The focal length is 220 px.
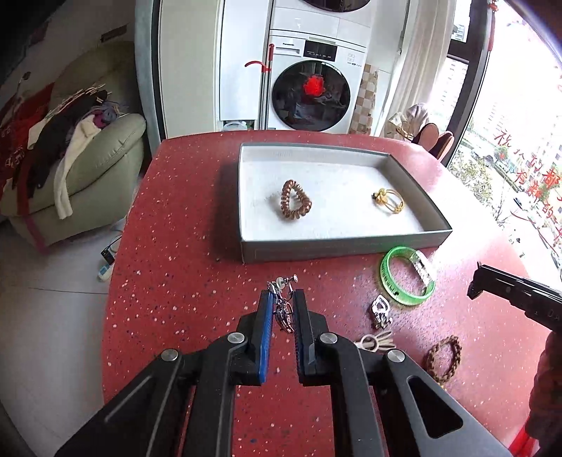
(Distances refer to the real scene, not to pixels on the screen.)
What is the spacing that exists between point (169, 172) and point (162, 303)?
9.37 inches

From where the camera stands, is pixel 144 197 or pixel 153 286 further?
pixel 144 197

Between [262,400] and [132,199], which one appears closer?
[262,400]

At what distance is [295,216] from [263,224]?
0.039 m

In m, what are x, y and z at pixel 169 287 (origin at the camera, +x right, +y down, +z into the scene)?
(-0.115, 0.047, 0.193)

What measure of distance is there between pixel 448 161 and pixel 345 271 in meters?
1.363

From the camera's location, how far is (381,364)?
0.062 metres

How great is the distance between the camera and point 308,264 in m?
0.227

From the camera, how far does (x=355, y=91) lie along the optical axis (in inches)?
42.71

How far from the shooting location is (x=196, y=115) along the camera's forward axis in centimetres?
84.4

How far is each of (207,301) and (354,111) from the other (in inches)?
59.86

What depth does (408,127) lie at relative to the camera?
91.9cm

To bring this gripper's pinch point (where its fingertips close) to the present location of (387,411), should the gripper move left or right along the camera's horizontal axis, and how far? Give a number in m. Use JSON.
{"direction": "right", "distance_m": 0.033}

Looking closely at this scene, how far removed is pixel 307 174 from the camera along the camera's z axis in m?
0.333

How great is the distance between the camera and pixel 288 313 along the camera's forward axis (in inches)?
4.91

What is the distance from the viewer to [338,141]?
46.0 cm

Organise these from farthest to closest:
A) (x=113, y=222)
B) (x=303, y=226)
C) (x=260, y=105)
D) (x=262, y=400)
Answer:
(x=260, y=105) > (x=113, y=222) > (x=303, y=226) > (x=262, y=400)

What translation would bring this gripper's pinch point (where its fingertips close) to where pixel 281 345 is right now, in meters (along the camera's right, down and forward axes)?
(-0.001, 0.055, 0.039)

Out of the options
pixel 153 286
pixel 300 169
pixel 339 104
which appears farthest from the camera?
pixel 339 104

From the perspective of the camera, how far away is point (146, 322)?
0.166 m

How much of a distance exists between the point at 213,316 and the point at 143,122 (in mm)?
1053

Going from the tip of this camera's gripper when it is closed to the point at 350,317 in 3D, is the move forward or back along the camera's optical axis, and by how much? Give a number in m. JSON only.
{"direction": "forward", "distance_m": 0.061}

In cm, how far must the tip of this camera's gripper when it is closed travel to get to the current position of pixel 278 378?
7.9

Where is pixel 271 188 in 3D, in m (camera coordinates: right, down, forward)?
(-0.017, -0.074, 0.301)

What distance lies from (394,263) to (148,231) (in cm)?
30.8

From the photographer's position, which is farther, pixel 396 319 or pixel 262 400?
pixel 396 319

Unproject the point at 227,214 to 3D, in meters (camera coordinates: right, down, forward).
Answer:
(-0.070, -0.033, 0.266)
